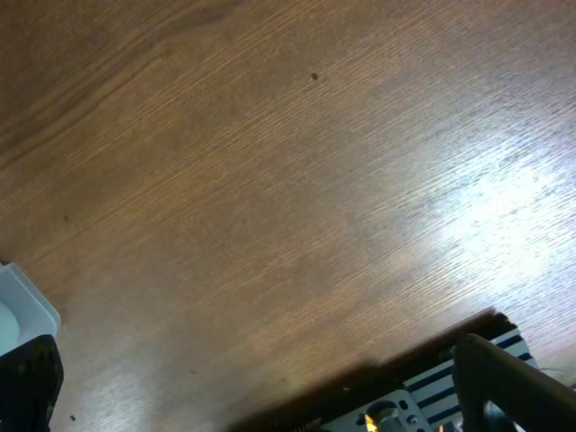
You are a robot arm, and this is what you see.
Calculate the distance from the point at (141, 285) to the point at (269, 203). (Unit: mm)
130
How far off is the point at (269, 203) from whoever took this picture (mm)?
306
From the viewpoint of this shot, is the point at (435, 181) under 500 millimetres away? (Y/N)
Y
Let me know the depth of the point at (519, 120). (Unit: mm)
300
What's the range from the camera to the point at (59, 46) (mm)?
262
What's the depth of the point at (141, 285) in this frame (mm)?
320
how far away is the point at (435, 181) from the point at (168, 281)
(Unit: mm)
228
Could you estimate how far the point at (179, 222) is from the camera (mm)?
306
